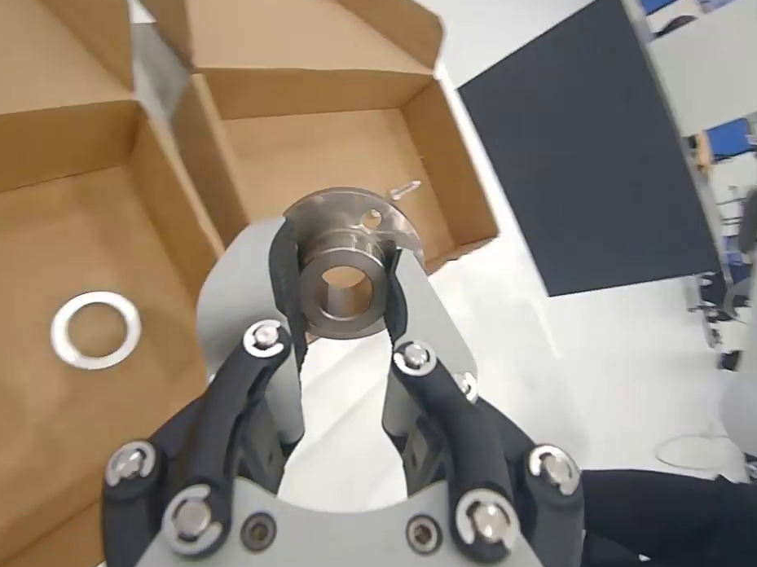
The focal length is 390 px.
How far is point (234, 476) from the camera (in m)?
0.067
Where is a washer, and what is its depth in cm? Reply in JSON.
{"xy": [63, 346], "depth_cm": 23.2}
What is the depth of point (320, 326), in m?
0.139
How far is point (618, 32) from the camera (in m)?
0.890
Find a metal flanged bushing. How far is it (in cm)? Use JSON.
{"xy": [345, 230], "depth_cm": 13.6}
